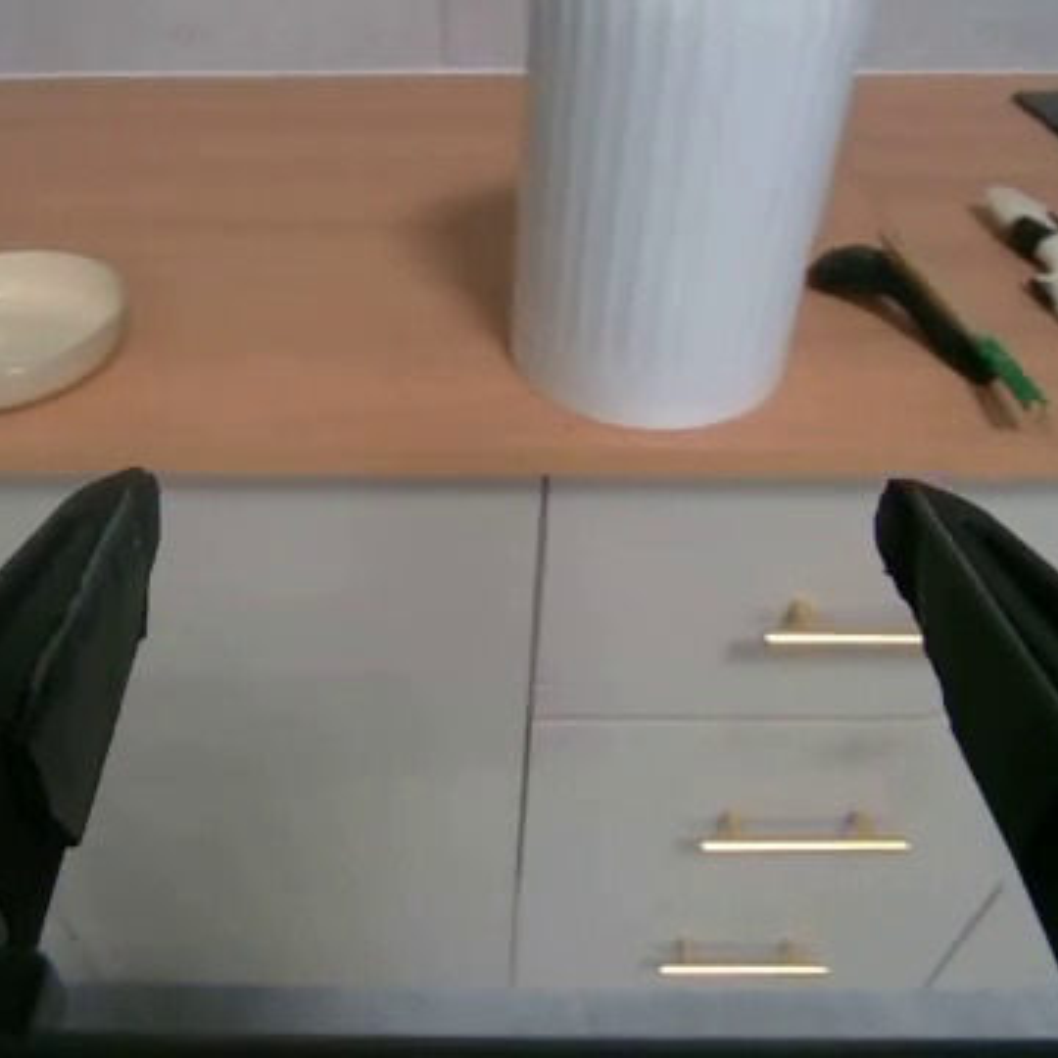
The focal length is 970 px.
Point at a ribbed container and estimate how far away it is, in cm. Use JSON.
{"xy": [689, 89], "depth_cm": 36.4}
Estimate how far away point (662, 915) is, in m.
0.839
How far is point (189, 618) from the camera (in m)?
0.568
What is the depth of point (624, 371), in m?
0.450
